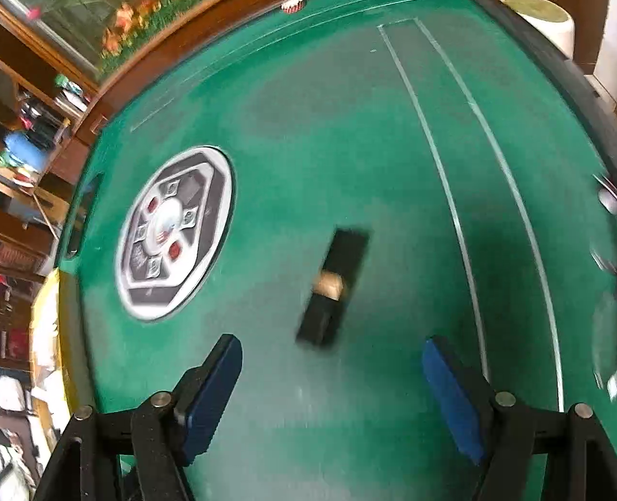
the point at x=477, y=100 further from lens than the point at x=337, y=446
Return a boolean.
True
the point at x=231, y=216 further from lens than the black lipstick tube @ x=333, y=289
Return a boolean.
True
For the log: distance between the black lipstick tube @ x=333, y=289 and the point at x=258, y=474?
Close to 0.142 m.
distance from camera to the point at x=258, y=474?
About 0.159 m from the camera.
How far away from the viewer does the point at x=554, y=78 sit?
Approximately 0.147 m.
